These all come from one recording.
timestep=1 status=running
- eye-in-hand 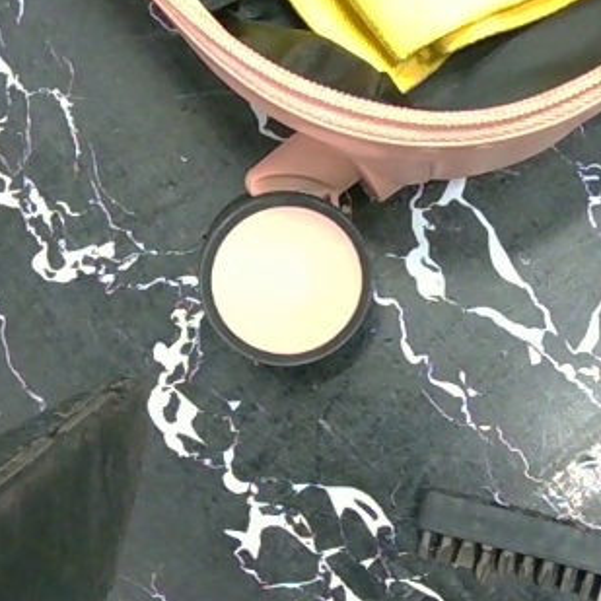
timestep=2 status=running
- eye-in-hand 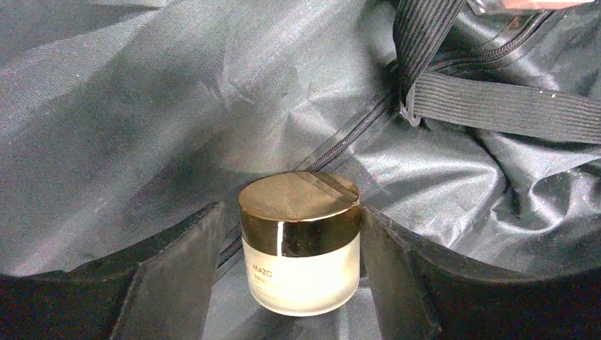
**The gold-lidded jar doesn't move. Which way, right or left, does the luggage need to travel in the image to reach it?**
right

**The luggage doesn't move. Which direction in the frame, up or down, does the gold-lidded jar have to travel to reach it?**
up

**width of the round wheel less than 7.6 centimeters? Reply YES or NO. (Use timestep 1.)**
YES

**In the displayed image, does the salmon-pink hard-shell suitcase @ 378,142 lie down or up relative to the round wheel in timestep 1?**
up

